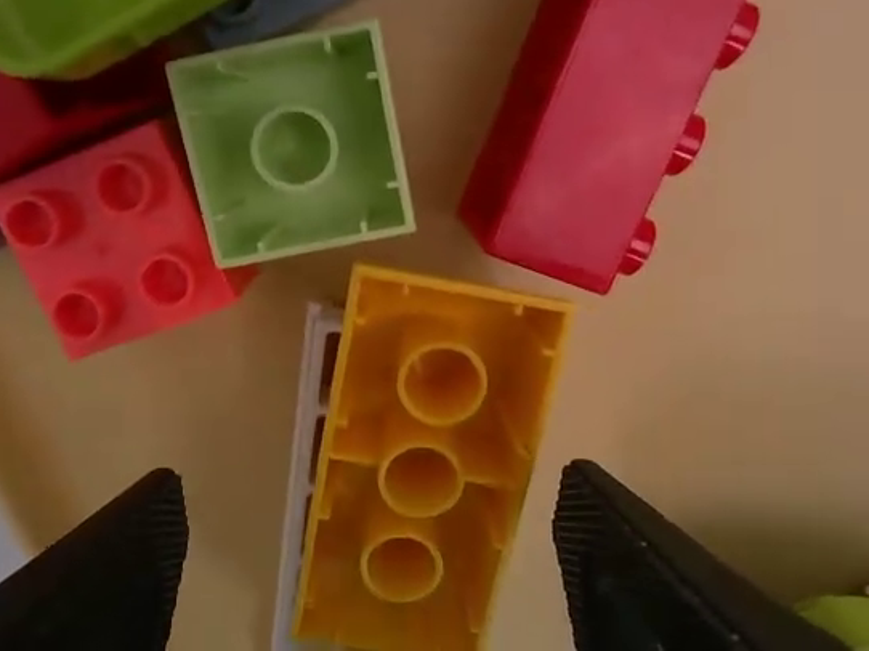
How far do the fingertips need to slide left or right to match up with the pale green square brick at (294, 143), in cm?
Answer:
1.3cm to the left
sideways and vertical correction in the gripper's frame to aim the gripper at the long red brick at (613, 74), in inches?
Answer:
1.3in to the right, 2.3in up
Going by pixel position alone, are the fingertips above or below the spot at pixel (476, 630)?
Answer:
above
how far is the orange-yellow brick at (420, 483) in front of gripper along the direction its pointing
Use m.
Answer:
0.006m
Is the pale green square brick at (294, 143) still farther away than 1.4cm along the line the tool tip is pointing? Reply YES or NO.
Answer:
YES
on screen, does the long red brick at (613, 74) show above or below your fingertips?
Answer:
above
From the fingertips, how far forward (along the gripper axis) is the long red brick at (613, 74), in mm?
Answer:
18mm
